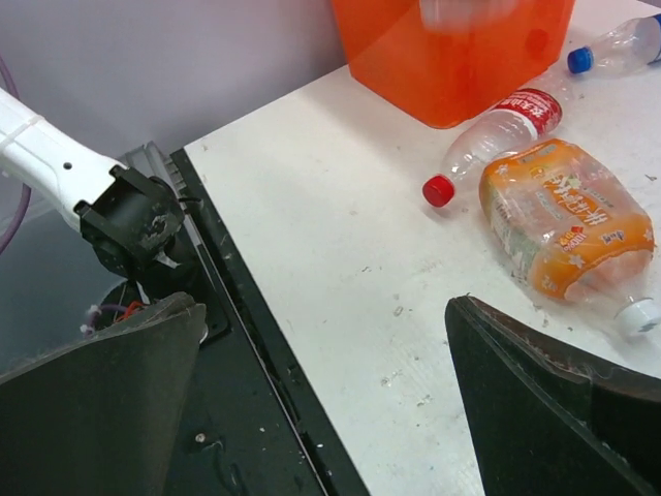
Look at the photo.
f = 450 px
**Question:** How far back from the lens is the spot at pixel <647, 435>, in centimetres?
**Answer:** Approximately 5.7 centimetres.

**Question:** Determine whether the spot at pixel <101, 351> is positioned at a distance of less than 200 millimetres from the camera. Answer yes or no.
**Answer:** Yes.

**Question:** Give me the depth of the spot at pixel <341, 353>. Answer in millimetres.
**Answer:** Approximately 426 millimetres.

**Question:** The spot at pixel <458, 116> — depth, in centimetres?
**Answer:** Approximately 57.4 centimetres.

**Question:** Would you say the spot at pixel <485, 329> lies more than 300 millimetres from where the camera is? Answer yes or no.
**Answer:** No.

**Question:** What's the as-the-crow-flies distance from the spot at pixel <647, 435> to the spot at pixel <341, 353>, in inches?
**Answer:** Approximately 14.9 inches.

